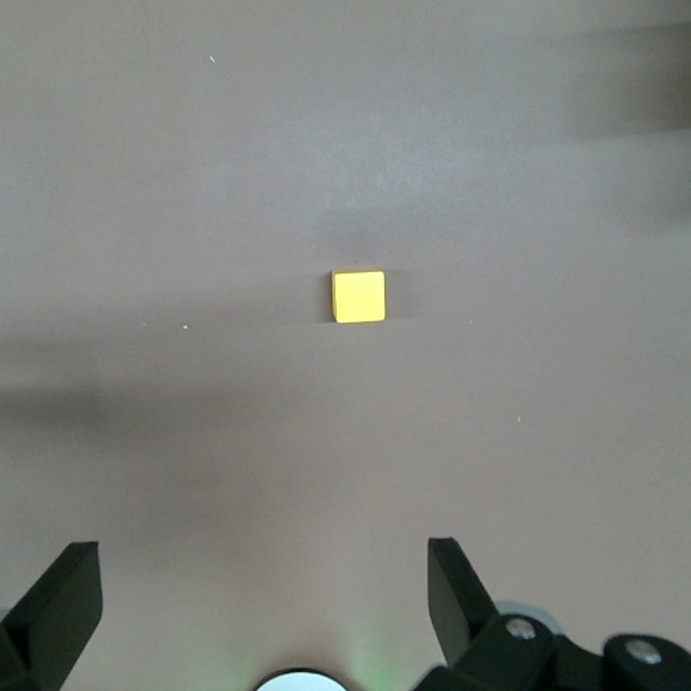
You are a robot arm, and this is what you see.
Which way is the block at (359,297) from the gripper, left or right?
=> Right, no doubt.
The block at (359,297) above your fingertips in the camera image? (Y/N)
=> Y.
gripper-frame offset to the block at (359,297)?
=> Move 2.8 in right, 2.5 in up and 15.9 in forward.
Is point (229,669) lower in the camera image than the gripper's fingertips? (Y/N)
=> Y.
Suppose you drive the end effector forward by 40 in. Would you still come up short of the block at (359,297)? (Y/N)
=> N
